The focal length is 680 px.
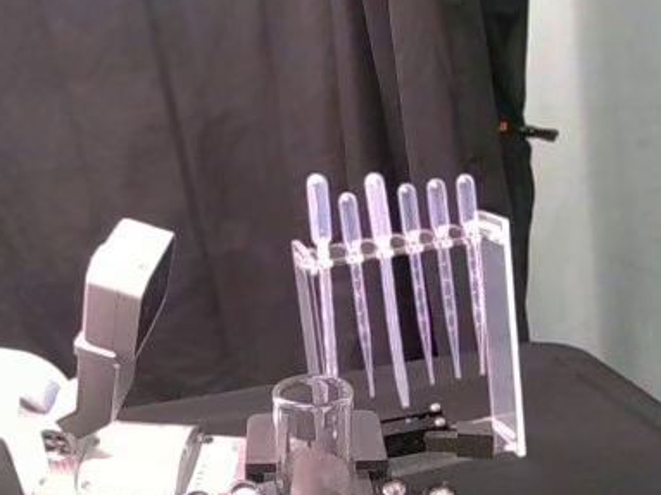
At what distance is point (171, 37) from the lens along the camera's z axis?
1119 millimetres

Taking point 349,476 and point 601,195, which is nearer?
point 349,476

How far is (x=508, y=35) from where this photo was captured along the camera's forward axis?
1.089 m

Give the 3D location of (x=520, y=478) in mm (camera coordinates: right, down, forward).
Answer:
(142, 174, 541)

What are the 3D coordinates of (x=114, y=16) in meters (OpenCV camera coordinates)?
(-0.369, -0.396, 1.109)

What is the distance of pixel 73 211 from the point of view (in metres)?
1.196

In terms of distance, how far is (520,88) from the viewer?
44.33 inches

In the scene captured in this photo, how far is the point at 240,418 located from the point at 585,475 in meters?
0.309

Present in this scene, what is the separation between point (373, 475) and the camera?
0.159 metres

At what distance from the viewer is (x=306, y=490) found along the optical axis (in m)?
0.150

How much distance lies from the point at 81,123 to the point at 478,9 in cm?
69.8

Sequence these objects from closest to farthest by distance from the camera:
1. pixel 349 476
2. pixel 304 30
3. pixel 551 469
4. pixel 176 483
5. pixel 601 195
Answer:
pixel 349 476, pixel 176 483, pixel 551 469, pixel 304 30, pixel 601 195

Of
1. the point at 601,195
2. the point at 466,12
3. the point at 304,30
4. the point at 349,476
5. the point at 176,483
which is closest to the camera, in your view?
the point at 349,476

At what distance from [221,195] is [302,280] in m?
0.711

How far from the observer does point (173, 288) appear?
1231mm

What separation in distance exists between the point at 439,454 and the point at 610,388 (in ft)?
1.155

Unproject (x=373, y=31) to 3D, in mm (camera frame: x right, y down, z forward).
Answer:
(60, -304, 942)

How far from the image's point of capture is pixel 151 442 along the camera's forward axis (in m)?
0.343

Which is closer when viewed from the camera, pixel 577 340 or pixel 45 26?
pixel 45 26

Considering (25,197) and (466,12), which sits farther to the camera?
(25,197)

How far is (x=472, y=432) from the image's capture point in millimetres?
361

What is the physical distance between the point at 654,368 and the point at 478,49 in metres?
0.603

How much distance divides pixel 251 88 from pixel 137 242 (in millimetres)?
915
